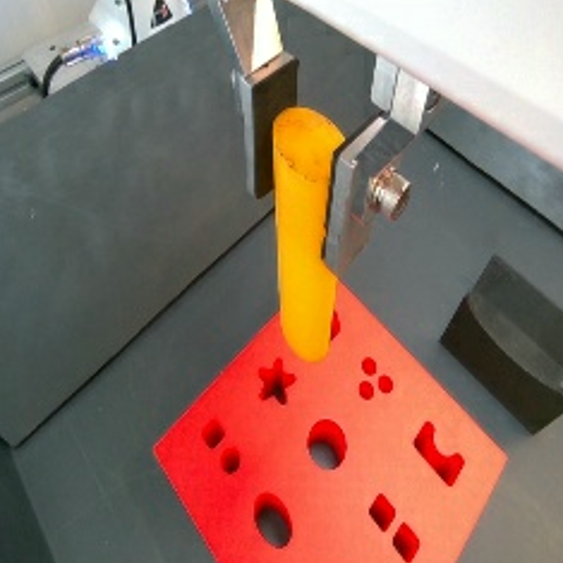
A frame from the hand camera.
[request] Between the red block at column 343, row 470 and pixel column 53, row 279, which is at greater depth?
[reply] Ranking the red block at column 343, row 470 and pixel column 53, row 279 by depth, the farther comes out as pixel column 53, row 279.
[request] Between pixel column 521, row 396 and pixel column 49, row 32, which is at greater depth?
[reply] Ranking pixel column 521, row 396 and pixel column 49, row 32 by depth, the farther comes out as pixel column 49, row 32.
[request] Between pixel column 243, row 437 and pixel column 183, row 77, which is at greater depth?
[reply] Ranking pixel column 243, row 437 and pixel column 183, row 77 by depth, the farther comes out as pixel column 183, row 77.
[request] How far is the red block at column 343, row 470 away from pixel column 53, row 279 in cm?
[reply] Taking depth into account, the red block at column 343, row 470 and pixel column 53, row 279 are 32 cm apart.
